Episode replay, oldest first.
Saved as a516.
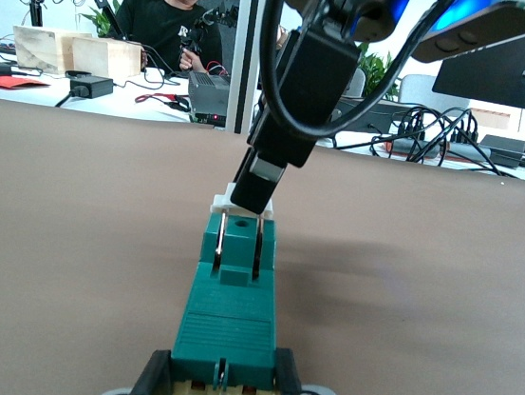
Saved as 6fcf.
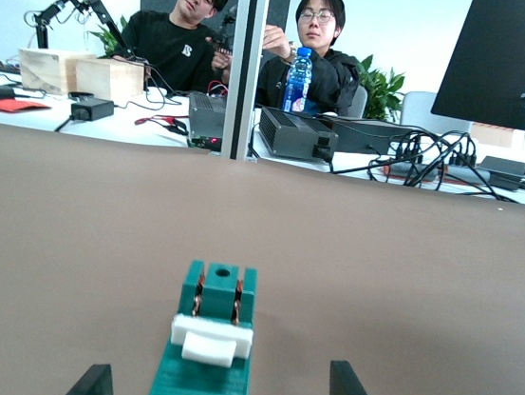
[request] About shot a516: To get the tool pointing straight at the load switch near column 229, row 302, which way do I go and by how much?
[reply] That's 0.002 m right and 0.028 m up.
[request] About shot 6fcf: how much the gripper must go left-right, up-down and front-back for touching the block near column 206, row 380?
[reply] About 0.007 m left, 0.004 m down and 0.002 m back.
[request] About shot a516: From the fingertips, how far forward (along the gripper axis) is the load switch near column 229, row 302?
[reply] Close to 0.011 m.
